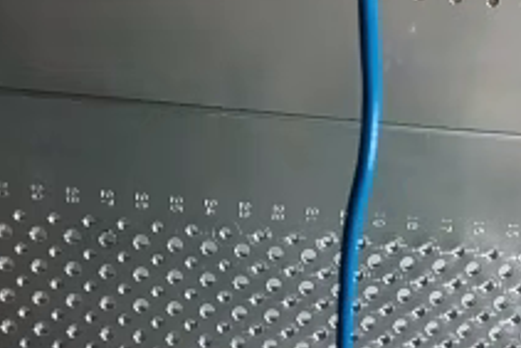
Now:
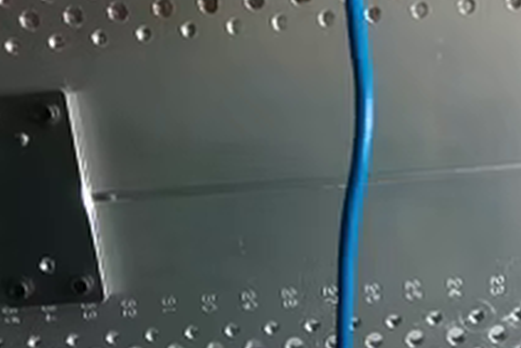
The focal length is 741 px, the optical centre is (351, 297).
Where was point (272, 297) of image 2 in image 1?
[59, 191]
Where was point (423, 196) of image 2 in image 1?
[191, 124]
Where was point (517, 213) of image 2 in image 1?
[266, 150]
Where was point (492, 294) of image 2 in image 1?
[243, 215]
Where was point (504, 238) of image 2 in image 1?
[255, 169]
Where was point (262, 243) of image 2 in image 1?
[54, 143]
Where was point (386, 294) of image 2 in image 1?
[156, 203]
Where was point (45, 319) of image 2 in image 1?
out of view
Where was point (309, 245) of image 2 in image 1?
[94, 151]
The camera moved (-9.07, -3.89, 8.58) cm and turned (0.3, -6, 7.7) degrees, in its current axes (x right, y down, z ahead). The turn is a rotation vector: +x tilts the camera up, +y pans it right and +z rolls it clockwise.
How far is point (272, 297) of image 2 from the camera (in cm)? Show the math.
In image 1: (59, 191)
Lens distortion: small
Corrected for the turn = (59, 191) rotated by (-0.3, 6, -7.7) degrees = (135, 232)
Disparity in x = 135 − 272 = -137 px
Pixels from centre = 135 − 351 = -216 px
Depth = (focal length × move right − pixels from centre × move ahead) / disparity = (741 × (-9.07) − (-216) × 8.58) / (-137) = (-6720.87 − (-1853.28)) / (-137) = -4867.59 / (-137) = 35.5 cm
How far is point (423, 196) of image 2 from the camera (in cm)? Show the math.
In image 1: (191, 124)
Lens distortion: small
Corrected for the turn = (191, 124) rotated by (-0.3, 6, -7.7) degrees = (250, 149)
Disparity in x = 250 − 423 = -173 px
Pixels from centre = 250 − 351 = -101 px
Depth = (focal length × move right − pixels from centre × move ahead) / disparity = (741 × (-9.07) − (-101) × 8.58) / (-173) = (-6720.87 − (-866.58)) / (-173) = -5854.29 / (-173) = 33.8 cm
